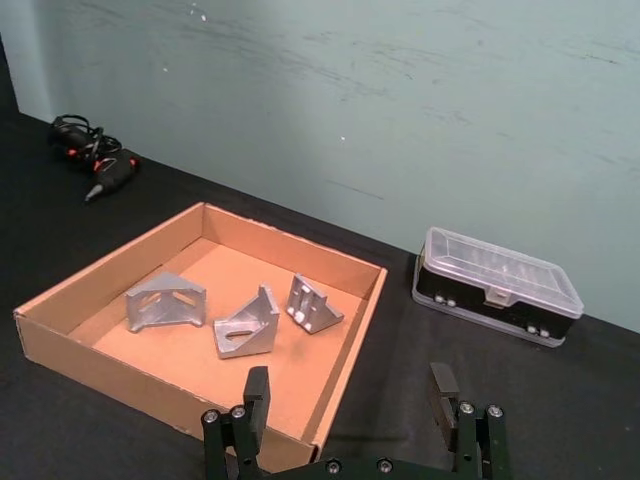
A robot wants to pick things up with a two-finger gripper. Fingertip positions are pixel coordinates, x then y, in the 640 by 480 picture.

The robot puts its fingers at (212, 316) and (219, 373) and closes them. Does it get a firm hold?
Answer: No

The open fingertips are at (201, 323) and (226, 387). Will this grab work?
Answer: No

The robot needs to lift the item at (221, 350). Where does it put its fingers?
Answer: [[233, 294], [283, 369]]

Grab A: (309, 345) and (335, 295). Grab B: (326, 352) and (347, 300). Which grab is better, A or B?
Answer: A

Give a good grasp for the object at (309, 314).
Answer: [[277, 294], [336, 331]]

